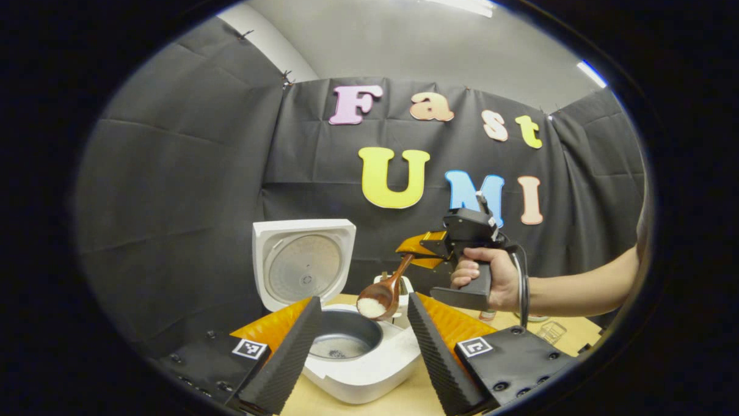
Input: distance from camera to the surface at (270,236)? Measure in cm. A rough figure will do.
Output: 31 centimetres.
Input: I want to know how far the surface at (487,99) is from the camera. Measure in cm. A rough figure will do.
Output: 91 centimetres.
Input: Could you check if the surface at (261,219) is closer to the camera than 120 centimetres? Return a boolean.
Output: True
